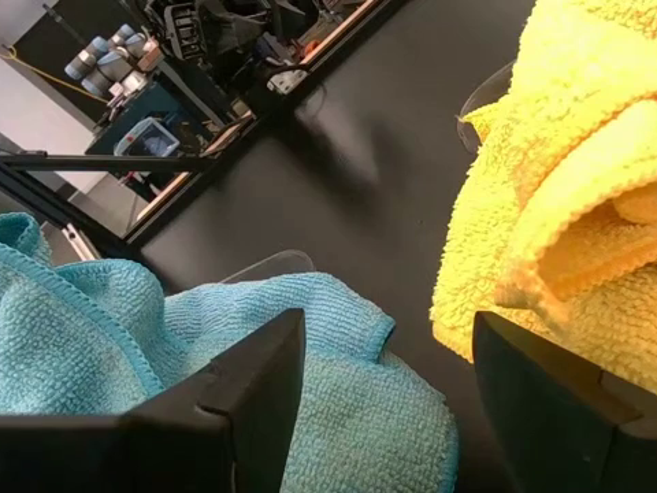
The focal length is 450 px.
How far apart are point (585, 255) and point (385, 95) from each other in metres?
0.495

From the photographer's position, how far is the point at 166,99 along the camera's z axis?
8.402 ft

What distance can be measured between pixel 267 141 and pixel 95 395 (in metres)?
0.613

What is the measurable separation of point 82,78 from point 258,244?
252.1 cm

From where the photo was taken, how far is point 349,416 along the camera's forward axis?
0.421 ft

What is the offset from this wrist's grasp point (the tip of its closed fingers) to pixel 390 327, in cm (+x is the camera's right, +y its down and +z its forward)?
(0.6, 1.0, 4.8)

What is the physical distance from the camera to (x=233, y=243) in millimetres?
548

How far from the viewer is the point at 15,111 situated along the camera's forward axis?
3.856m

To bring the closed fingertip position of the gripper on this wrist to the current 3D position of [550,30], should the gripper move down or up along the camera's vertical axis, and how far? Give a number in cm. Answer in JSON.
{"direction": "up", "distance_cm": 6.6}

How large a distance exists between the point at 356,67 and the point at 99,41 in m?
2.413

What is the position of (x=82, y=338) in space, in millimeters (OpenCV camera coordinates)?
(-73, 28, 136)

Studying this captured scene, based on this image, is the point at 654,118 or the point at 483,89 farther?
the point at 483,89

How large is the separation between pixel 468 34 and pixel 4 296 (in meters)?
0.519

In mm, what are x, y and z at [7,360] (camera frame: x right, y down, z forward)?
(-93, 33, 133)

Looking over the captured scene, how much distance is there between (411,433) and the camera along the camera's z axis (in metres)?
0.125

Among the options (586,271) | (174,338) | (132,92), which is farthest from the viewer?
(132,92)

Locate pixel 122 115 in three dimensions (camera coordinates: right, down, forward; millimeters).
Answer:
(-1157, -736, 2546)

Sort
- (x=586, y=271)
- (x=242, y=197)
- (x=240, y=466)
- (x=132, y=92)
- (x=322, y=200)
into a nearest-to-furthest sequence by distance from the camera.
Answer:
(x=240, y=466) → (x=586, y=271) → (x=322, y=200) → (x=242, y=197) → (x=132, y=92)

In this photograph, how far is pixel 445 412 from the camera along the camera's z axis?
0.435 feet

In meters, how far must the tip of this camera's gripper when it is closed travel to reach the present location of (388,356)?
0.050

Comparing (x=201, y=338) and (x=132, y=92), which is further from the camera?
(x=132, y=92)

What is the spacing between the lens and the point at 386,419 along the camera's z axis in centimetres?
12.8

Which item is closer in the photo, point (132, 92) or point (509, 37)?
point (509, 37)

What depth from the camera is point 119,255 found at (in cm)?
77.8

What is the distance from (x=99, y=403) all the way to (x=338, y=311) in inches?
3.11

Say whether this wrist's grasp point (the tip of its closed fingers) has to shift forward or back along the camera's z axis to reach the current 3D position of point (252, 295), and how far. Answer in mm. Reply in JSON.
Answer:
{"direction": "forward", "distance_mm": 65}

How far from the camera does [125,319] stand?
149mm
